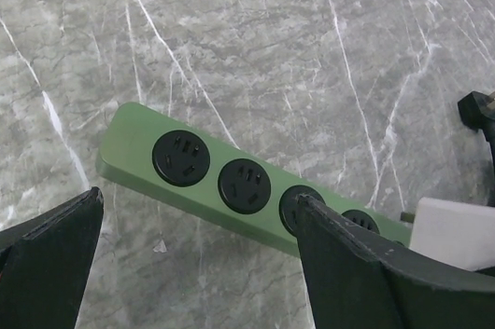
(1) Looking down the gripper's axis, how far ahead of the tips is the black plug located at column 485, row 106?
Solution: 19 centimeters
(2) Compared with the jaws, is the black plug located at column 485, row 106 on the left or the right?
Solution: right
